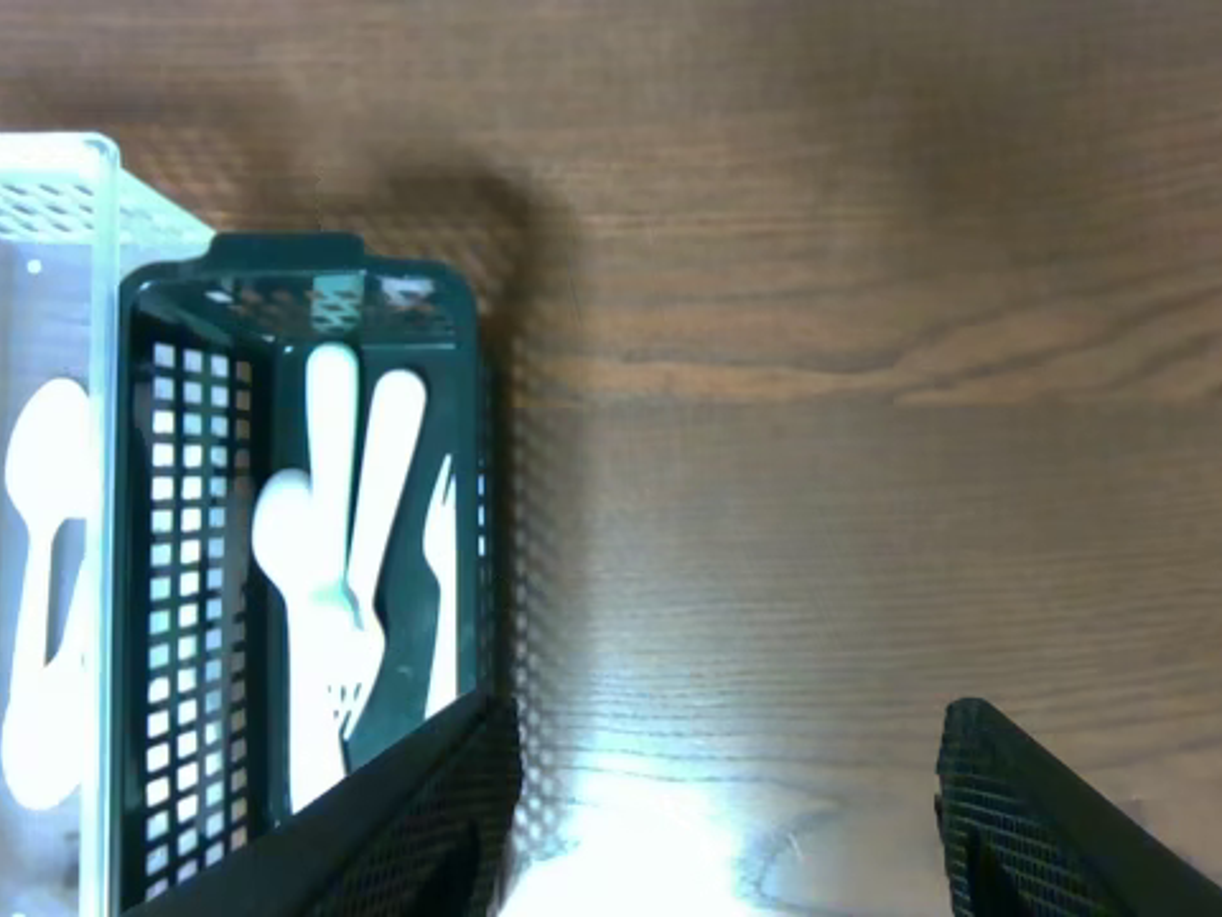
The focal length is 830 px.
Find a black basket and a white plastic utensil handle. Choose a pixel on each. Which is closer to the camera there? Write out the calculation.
Black basket: at (230, 314), depth ≈ 32.0 cm
White plastic utensil handle: at (400, 390), depth ≈ 35.9 cm
Comparison: 32.0 < 35.9
Closer to the camera: black basket
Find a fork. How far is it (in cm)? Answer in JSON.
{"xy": [434, 523], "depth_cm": 36.0}
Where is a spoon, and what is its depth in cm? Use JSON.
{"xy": [286, 518], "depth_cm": 35.0}
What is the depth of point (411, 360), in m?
0.367
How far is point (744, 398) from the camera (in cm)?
37.4
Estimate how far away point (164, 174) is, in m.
0.376
